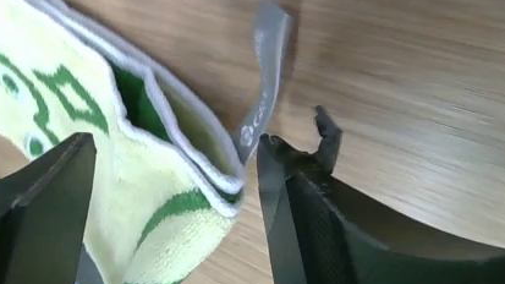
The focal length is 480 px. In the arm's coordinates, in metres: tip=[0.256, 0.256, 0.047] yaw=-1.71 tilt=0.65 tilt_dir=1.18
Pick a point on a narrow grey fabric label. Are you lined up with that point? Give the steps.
Narrow grey fabric label: pixel (272, 23)
Where the gripper would land if it went straight down: (232, 84)
Gap right in the picture ≈ 0.013 m
Gap up in the picture ≈ 0.032 m
Picture right, in the arm's axes = (cos(yaw), sin(yaw)) = (cos(-1.71), sin(-1.71)) = (-0.139, -0.990)
Picture up, in the arm's axes = (-sin(yaw), cos(yaw)) = (0.990, -0.139)
Move = gap right · picture right + gap up · picture up = 0.013 · (-0.139, -0.990) + 0.032 · (0.990, -0.139) = (0.030, -0.017) m
Target = tip + move = (0.256, 0.256) + (0.030, -0.017) = (0.286, 0.239) m
Length of the move = √(0.030² + (-0.017)²) = 0.034 m
Lined up (within 0.02 m)? 0.034 ≥ 0.02, so no
